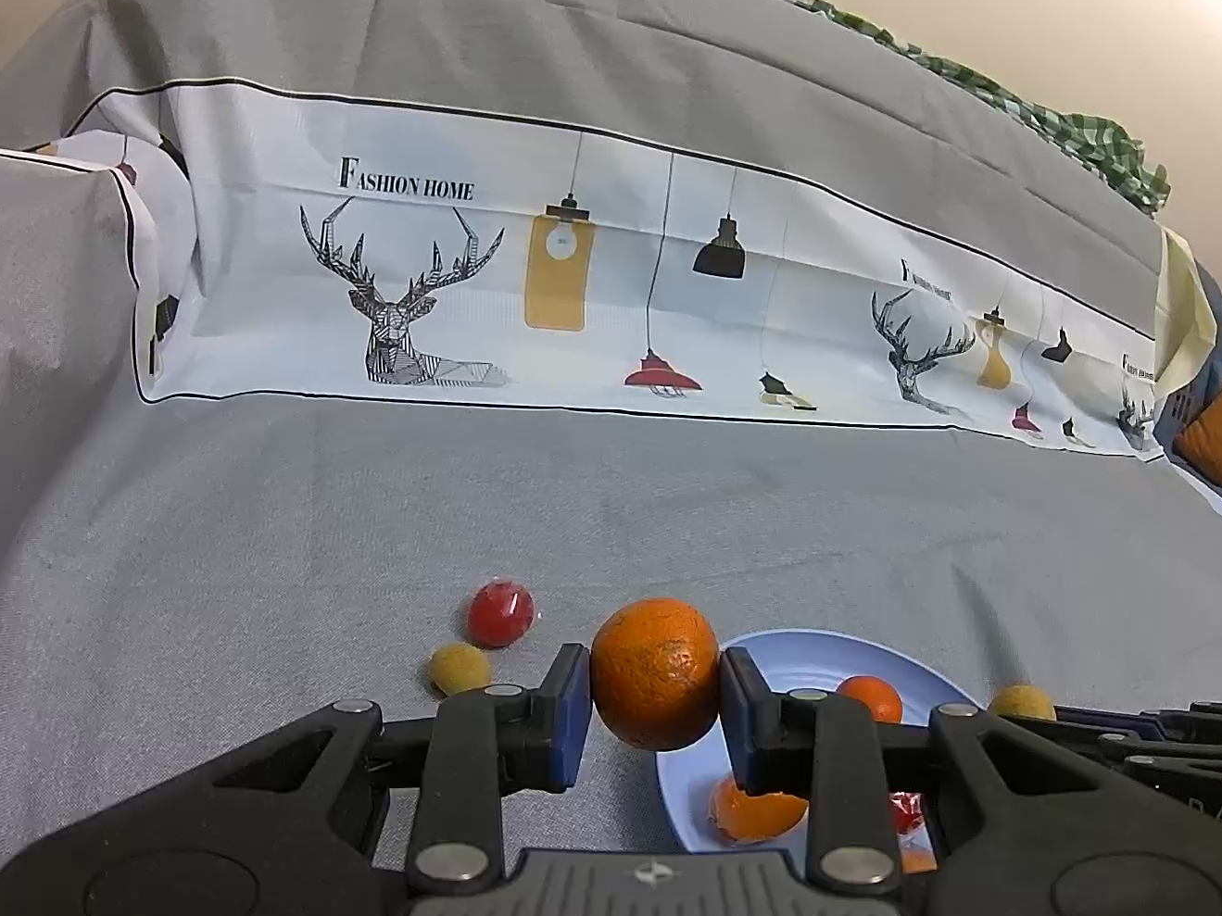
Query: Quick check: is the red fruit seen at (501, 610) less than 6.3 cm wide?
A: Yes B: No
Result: A
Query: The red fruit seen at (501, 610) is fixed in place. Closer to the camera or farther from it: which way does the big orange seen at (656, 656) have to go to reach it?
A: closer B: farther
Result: B
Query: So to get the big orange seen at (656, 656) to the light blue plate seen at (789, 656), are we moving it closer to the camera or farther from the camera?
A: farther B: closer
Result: A
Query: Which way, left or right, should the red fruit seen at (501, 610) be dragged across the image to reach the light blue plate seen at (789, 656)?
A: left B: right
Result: B
